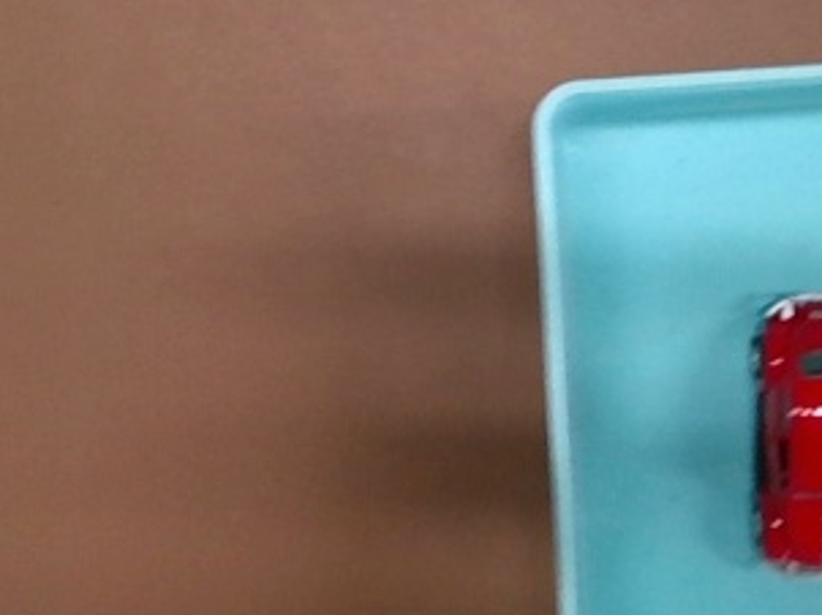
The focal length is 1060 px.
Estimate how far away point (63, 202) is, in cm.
46.1
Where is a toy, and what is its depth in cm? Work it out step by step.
Location: (815, 338)
Edge pixels: (819, 295), (819, 570)
Size in the image = 570 − 295 = 275 px
Actual size ≈ 10.7 cm
Distance from the camera = focal length × actual size ÷ size in the image = 1060 × 10.7 ÷ 275 = 41.2 cm
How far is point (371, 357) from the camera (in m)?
0.454
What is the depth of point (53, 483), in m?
0.481
